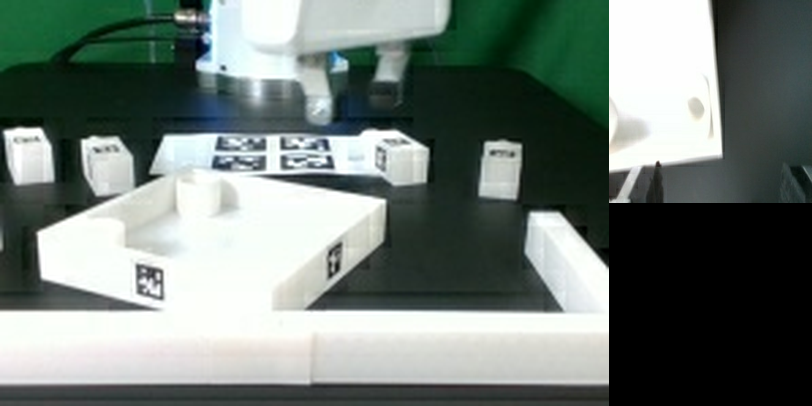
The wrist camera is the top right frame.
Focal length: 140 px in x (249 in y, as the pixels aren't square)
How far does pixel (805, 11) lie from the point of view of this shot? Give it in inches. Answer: 5.7
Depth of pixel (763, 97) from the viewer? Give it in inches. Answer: 6.5
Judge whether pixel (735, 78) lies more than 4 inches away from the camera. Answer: Yes.
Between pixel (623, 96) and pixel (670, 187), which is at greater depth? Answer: pixel (670, 187)
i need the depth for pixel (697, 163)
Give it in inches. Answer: 7.4
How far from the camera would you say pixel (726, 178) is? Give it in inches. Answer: 7.5
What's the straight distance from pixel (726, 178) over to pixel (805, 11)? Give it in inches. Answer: 5.5
